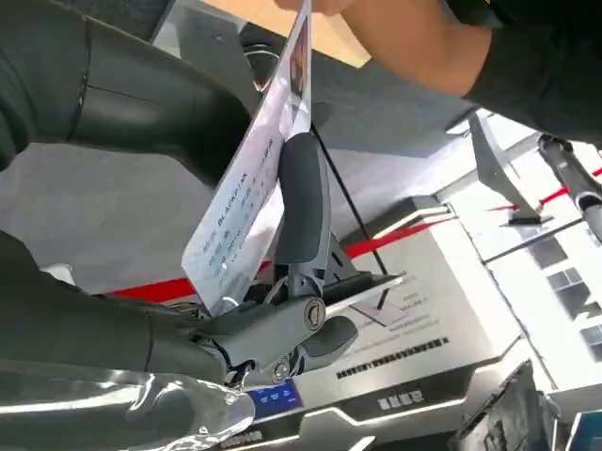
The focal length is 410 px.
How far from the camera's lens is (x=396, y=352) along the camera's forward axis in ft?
15.71

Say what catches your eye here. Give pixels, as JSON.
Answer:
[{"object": "white printed card", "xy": [248, 208]}]

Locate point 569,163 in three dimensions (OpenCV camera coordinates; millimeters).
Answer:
(1056, -247, 1673)

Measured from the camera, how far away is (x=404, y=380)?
15.612ft

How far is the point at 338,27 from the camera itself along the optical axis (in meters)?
0.53

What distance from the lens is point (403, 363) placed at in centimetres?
475.2

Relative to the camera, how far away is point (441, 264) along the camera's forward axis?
178.96 inches

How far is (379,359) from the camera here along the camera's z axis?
490.0 cm

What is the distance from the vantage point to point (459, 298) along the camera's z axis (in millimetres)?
4446

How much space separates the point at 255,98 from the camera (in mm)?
1392
